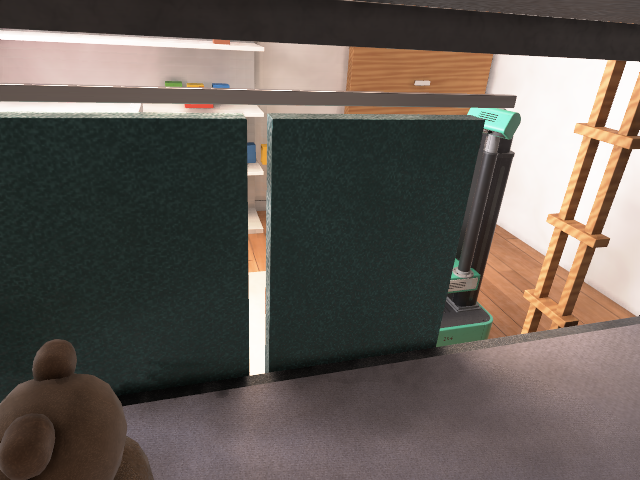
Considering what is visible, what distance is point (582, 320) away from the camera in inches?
100.93

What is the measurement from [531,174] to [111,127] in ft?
10.54

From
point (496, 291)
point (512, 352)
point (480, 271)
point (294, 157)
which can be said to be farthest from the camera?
point (496, 291)

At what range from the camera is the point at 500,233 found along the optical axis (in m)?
3.61

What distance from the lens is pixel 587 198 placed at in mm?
2901

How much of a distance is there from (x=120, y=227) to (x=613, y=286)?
2901 mm

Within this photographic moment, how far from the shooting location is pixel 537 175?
3.30 meters

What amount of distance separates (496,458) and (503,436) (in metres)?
0.07

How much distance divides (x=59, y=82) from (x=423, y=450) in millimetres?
3107

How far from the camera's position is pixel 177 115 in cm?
87.4

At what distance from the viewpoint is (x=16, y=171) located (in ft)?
2.67

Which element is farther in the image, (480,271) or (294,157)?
(480,271)

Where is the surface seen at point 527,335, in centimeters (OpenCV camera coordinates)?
(64.8, 29.8, 140.3)

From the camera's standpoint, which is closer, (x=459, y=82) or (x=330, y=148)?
(x=330, y=148)

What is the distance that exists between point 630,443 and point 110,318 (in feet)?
3.92

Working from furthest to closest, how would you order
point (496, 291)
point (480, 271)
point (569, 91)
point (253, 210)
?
point (253, 210), point (569, 91), point (496, 291), point (480, 271)

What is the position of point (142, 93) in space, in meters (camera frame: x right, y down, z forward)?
(-0.334, -0.276, 0.847)

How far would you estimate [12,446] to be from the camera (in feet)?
1.60

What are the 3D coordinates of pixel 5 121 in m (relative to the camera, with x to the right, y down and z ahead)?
(-0.542, -0.204, 0.775)

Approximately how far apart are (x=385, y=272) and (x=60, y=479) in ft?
2.64

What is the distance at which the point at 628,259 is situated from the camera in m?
2.66

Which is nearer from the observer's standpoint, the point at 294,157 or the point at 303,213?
the point at 294,157

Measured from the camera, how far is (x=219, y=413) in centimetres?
101.6
